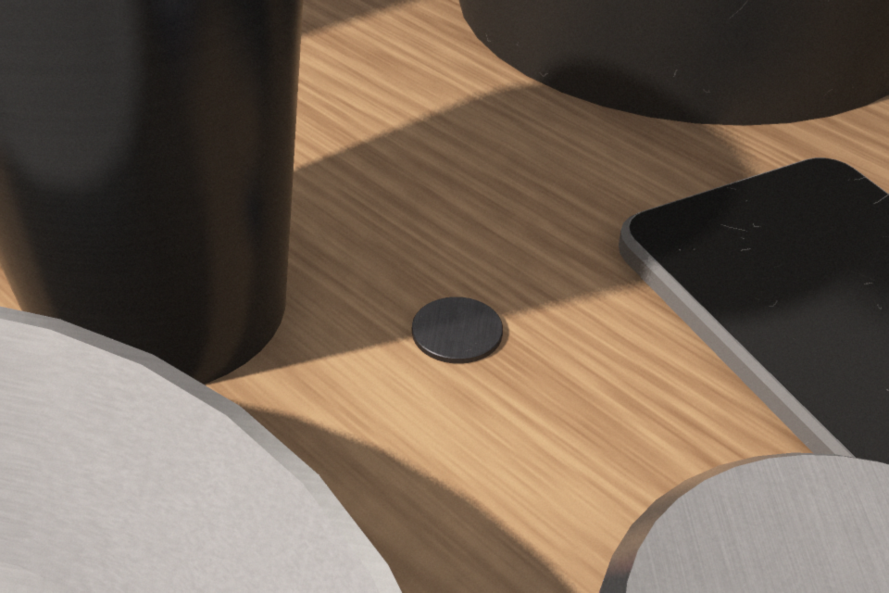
Distance of the coin located at (457, 330) from the lens, in cm?
around 27.6 cm
the surface at (381, 422) further from lens than the surface at (844, 488)
yes
So how far away from us is the surface at (129, 199) in this picture, in cm?
around 21.8 cm
Guess how far the surface at (228, 586) is from the lens. Give it in cm.
around 19.6 cm
